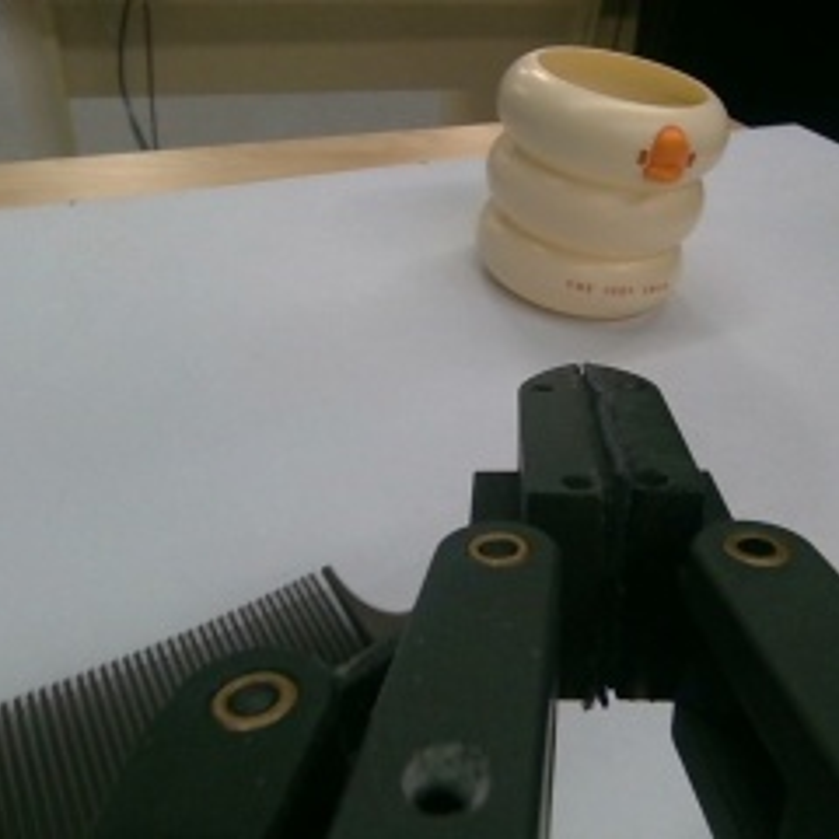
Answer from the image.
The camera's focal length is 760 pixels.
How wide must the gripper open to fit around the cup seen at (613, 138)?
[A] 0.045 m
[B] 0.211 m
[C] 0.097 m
C

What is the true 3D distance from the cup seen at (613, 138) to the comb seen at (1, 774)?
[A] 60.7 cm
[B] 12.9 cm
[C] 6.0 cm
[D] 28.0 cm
D

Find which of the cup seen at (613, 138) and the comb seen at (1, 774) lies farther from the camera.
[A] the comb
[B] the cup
B

